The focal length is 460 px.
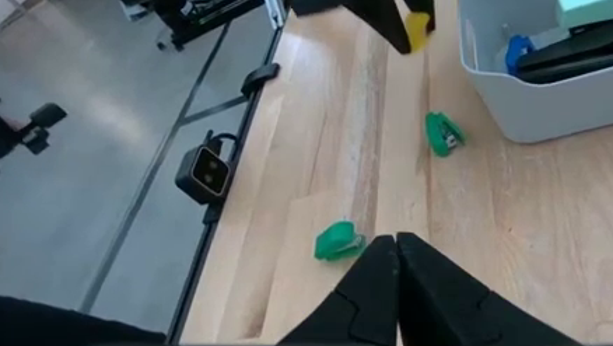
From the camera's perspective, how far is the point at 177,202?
2.243 metres

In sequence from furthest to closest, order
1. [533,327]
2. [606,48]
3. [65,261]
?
[65,261], [606,48], [533,327]

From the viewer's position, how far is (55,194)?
312.0 centimetres

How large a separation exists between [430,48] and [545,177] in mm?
211

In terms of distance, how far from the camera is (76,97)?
13.567ft

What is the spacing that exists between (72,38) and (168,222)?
4208 mm

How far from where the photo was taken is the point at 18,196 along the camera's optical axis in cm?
345.4

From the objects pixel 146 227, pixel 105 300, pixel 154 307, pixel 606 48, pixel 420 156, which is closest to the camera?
pixel 606 48

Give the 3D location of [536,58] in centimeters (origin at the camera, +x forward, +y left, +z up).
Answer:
(32.0, -17.2, 8.6)

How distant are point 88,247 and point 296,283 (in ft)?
7.802

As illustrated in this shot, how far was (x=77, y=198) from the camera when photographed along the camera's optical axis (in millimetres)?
2906

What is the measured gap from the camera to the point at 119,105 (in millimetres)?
3516

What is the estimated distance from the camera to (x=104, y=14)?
5358mm

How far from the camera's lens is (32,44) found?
5096mm

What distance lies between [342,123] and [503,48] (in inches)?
6.67

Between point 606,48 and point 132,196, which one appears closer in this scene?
point 606,48

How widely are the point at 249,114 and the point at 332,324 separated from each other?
53.4 centimetres

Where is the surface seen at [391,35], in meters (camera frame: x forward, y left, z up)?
(0.395, -0.076, 0.122)

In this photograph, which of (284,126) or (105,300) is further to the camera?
(105,300)

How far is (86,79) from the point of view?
433.2cm

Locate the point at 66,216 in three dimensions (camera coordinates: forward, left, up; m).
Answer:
(2.822, 1.423, -0.259)

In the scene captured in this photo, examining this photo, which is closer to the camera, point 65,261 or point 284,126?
point 284,126

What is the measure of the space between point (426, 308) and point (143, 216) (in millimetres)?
2420
